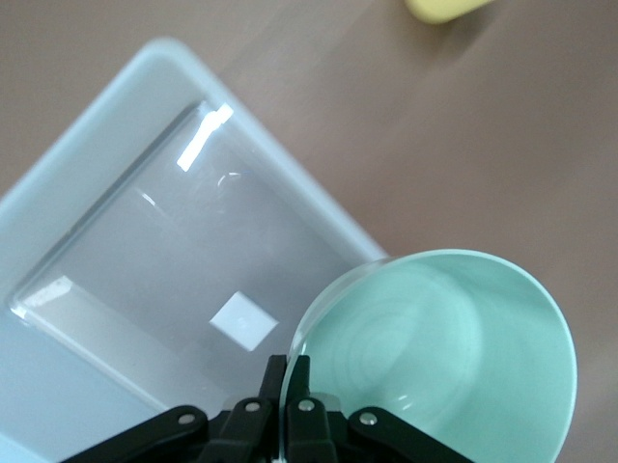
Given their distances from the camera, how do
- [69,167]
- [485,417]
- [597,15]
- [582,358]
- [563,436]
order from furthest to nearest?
[582,358] > [597,15] > [69,167] > [485,417] > [563,436]

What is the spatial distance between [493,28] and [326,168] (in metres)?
0.17

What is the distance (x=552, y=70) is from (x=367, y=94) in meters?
0.16

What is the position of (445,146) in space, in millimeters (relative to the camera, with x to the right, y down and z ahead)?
(112, -75, 313)

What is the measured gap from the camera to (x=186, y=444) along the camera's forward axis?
0.10 meters

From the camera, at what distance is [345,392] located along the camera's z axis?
192 millimetres

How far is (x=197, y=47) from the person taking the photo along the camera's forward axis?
27.1 centimetres

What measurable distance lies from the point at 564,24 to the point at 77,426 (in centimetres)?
51.2

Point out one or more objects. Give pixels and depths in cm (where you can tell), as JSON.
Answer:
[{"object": "bowl", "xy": [444, 358], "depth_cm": 19.5}, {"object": "clear bin", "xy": [126, 261]}]

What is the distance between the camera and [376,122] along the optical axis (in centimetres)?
30.0

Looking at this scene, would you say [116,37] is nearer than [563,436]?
No

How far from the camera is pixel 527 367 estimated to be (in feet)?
0.57

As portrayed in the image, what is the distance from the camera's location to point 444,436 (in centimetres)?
19.0

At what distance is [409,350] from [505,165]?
21.2 cm

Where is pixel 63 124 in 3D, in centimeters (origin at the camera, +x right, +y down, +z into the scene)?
(-18.1, -8.1, 27.0)

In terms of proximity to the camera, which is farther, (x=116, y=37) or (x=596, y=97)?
(x=596, y=97)

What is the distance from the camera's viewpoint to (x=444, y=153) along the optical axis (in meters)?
0.31

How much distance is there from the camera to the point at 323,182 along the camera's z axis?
30.4 centimetres
